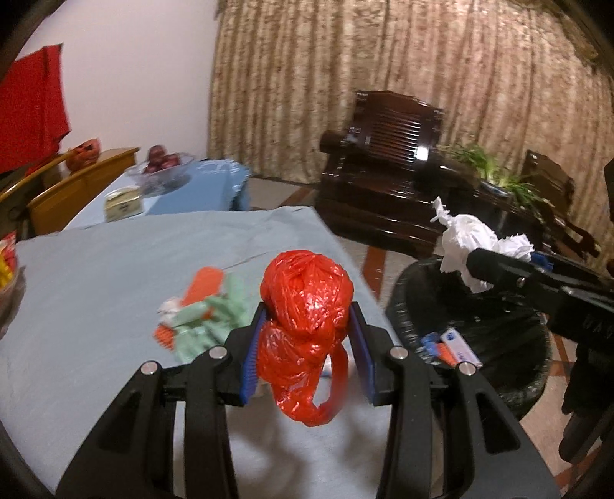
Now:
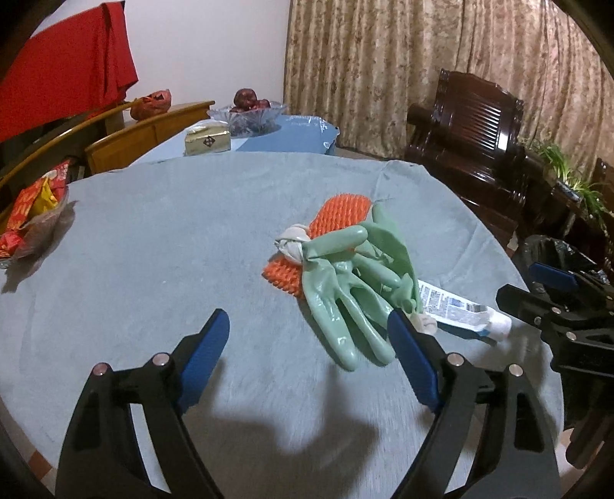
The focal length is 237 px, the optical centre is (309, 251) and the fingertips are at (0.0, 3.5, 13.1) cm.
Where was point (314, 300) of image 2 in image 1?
[180, 356]
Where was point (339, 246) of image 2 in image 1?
[191, 317]
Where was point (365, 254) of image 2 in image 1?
[216, 318]
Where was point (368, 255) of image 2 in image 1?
[218, 319]
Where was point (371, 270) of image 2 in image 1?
[213, 333]
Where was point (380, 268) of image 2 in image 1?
[219, 331]
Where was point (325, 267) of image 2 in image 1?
[185, 332]
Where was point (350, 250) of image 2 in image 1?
[204, 318]
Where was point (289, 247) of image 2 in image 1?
[165, 317]
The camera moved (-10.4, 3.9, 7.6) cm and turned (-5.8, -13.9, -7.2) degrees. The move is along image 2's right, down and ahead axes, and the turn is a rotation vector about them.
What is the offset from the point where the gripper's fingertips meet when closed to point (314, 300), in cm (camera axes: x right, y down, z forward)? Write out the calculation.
In image 1: (180, 356)
Lens distortion: too large to triangulate
Depth ~ 18.6 cm
Right of the camera = (x - centre x) * depth / focal length = (314 - 309) * 18.6 / 237 = 0.4 cm
Down from the camera = (y - centre y) * depth / focal length = (300 - 251) * 18.6 / 237 = 3.8 cm
From the fingertips = (right, down, depth) - fingertips = (0.4, 3.8, 18.6) - (0.0, 3.5, 13.1) = (0.4, 0.3, 5.5) cm
Would closing now pinch that exact spot? no
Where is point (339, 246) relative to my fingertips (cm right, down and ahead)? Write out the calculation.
In image 1: (191, 317)
Lens distortion: too large to triangulate
Depth ~ 19.7 cm
Right of the camera = (x - centre x) * depth / focal length = (339 - 309) * 19.7 / 237 = 2.5 cm
Down from the camera = (y - centre y) * depth / focal length = (246 - 251) * 19.7 / 237 = -0.4 cm
From the fingertips = (right, down, depth) - fingertips = (2.5, -0.4, 19.7) - (0.0, 3.5, 13.1) = (2.5, -3.9, 6.6) cm
Would closing now pinch that exact spot? no
